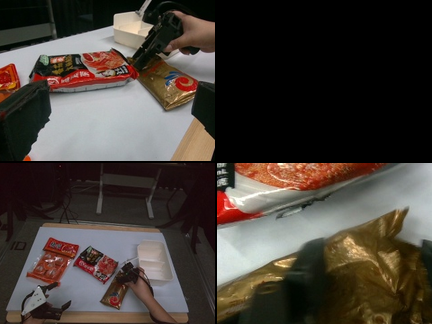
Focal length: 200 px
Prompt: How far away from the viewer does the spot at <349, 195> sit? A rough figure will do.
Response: Approximately 12 cm.

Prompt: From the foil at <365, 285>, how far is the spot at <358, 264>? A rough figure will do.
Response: Approximately 1 cm.

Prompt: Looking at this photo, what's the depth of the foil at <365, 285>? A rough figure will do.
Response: Approximately 8 cm.

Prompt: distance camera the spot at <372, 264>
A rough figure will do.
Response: Approximately 8 cm.

